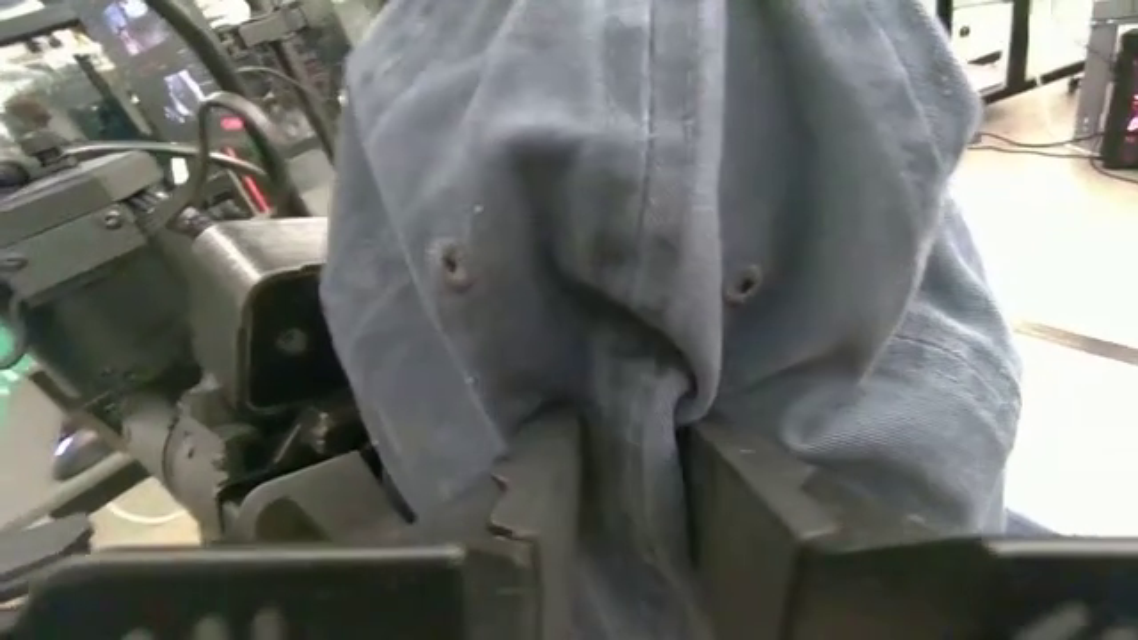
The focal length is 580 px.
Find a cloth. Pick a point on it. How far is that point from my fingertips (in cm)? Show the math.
Where the fingertips would meet: at (635, 417), depth ≈ 10.9 cm
Cloth: at (649, 240), depth ≈ 8.2 cm
Forward = object depth − fingertip depth = 8.2 − 10.9 = -2.7 cm
Right of the fingertips ≈ -0.1 cm
Down from the fingertips ≈ -3.0 cm
Total distance = √(forward² + right² + down²) = √((-2.7)² + (-0.1)² + (-3.0)²) = 4.0 cm
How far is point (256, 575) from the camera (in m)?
0.034
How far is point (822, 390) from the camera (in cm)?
9.6
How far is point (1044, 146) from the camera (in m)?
2.262
